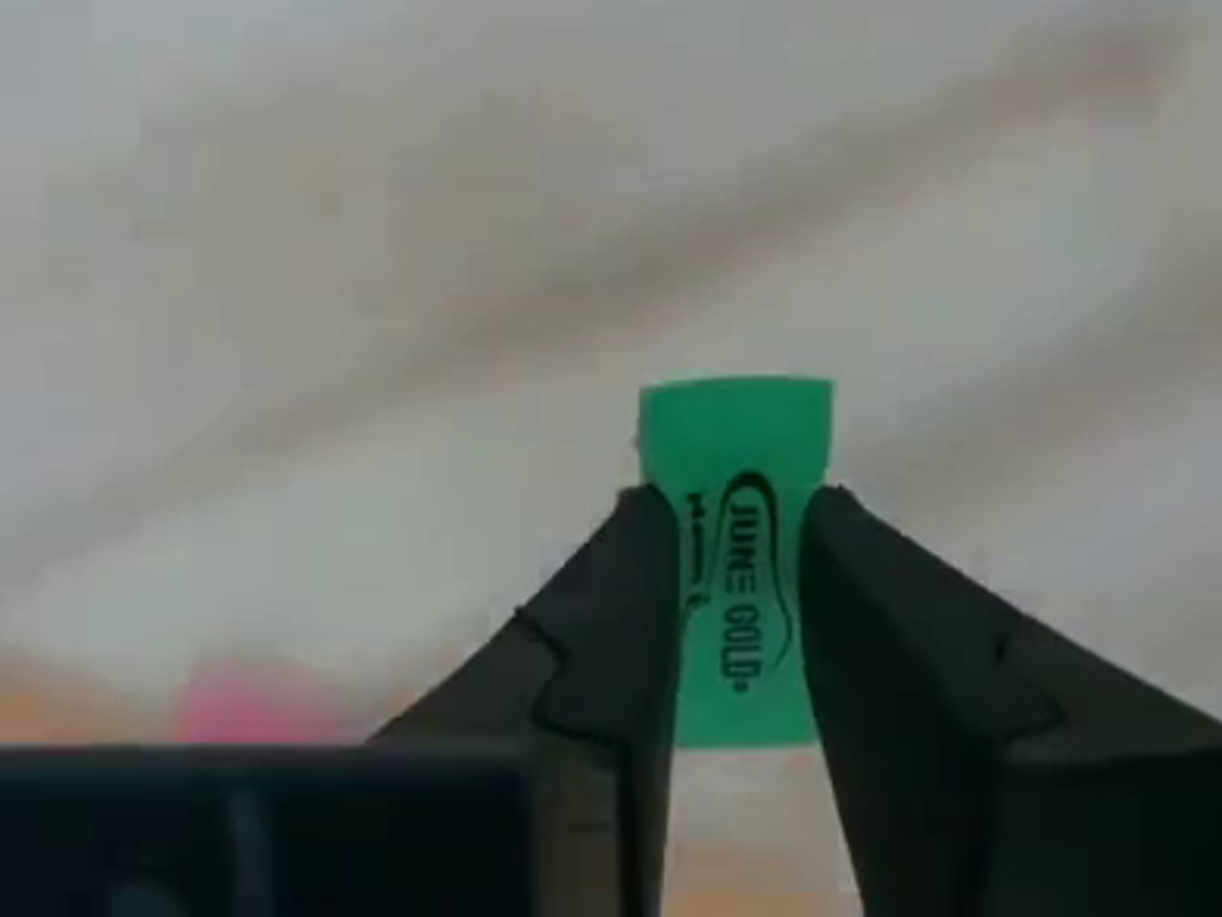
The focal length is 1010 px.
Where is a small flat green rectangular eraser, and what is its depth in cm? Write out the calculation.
Position in the image: (731, 559)
Edge pixels: (737, 378), (737, 747)
Apparent size = 747 − 378 = 369 px
Actual size ≈ 3.9 cm
Depth = focal length × actual size ÷ apparent size = 1010 × 3.9 ÷ 369 = 10.7 cm
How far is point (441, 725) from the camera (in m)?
0.060
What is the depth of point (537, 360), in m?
0.161
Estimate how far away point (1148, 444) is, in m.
0.181
